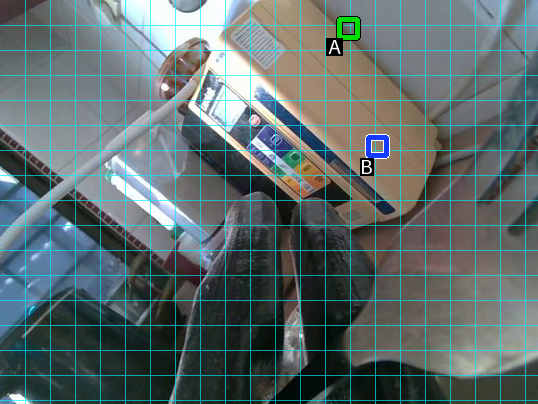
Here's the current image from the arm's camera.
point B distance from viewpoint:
14.1 inches
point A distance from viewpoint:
16.5 inches
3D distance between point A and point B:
6.7 inches
